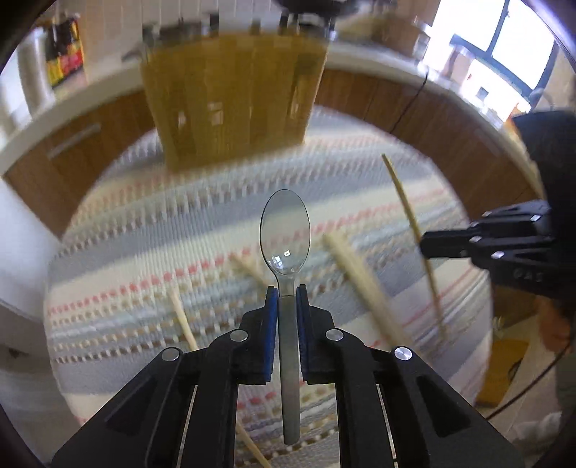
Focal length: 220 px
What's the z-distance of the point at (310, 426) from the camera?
0.126 m
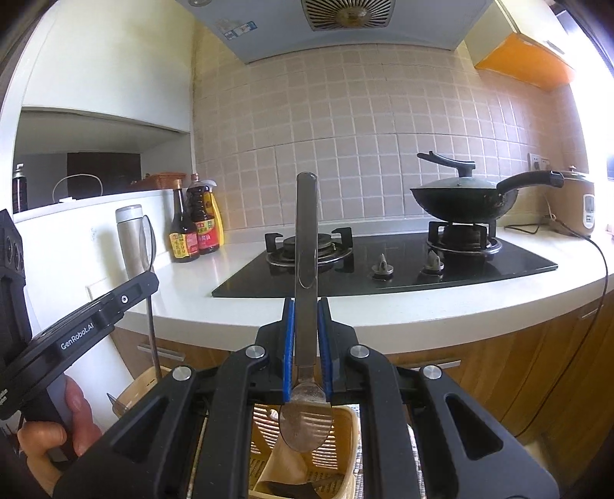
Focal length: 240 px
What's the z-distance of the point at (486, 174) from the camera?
0.681 m
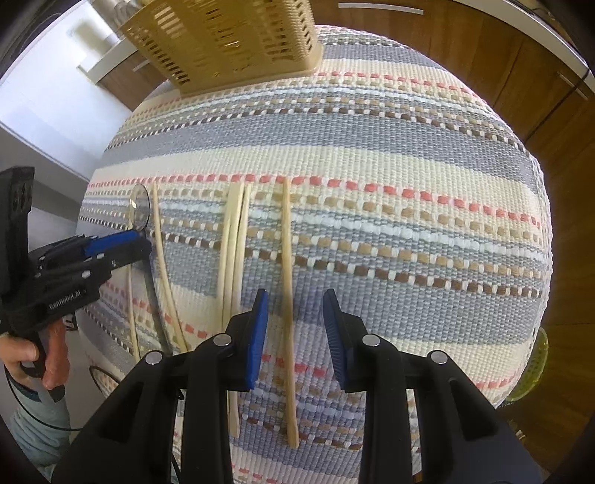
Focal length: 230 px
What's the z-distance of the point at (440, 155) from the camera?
0.135 m
